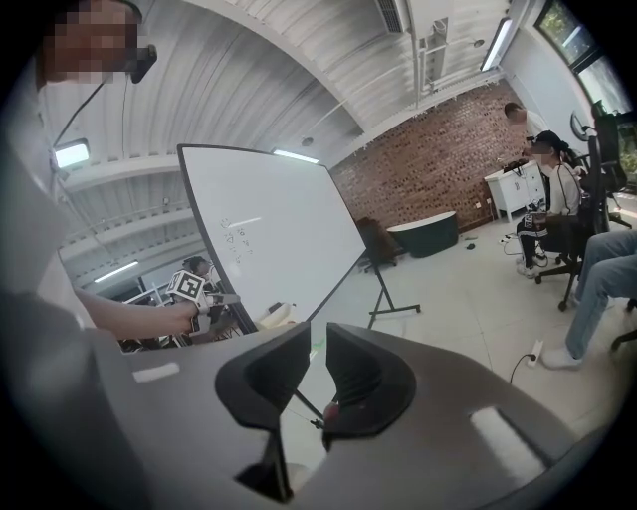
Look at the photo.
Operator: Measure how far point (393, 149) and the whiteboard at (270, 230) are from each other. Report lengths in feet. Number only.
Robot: 10.0
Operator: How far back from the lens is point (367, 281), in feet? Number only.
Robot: 8.6
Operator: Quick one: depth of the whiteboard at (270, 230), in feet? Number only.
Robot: 2.0
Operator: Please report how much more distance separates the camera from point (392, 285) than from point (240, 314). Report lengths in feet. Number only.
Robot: 5.3
